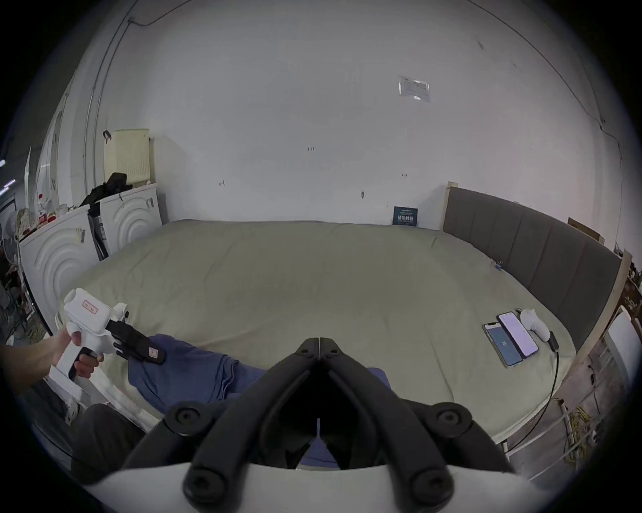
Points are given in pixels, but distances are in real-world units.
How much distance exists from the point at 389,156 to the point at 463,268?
2.749ft

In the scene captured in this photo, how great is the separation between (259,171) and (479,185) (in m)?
1.62

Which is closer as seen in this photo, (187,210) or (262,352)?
(262,352)

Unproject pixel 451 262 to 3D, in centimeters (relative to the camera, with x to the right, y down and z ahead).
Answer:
(52.4, 2.2, 65.2)

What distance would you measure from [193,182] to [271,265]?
114.3 cm

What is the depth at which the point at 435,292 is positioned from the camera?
1.627 ft

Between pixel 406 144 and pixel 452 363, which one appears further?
pixel 406 144

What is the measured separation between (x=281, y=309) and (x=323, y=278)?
179 millimetres

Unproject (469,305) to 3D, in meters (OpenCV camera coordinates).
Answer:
(0.429, 0.140, 0.429)

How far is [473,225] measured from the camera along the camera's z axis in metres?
0.79

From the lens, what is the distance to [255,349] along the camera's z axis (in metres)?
0.33

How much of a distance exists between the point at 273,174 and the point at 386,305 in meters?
1.07

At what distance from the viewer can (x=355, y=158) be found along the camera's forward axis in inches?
42.75

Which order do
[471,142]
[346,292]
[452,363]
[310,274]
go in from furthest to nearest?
[471,142] → [310,274] → [346,292] → [452,363]

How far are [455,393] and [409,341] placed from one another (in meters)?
0.15

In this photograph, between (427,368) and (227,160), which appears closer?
(427,368)

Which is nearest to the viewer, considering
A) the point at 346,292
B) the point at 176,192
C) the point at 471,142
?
the point at 346,292

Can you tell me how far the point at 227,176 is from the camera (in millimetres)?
1157

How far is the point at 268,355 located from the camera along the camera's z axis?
32.1 cm

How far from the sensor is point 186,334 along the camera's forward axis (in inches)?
13.08

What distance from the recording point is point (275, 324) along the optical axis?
39.4 cm

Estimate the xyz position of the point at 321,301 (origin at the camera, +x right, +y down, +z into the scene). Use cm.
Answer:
(0.1, 11.4, 47.4)

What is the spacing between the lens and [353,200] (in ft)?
3.93
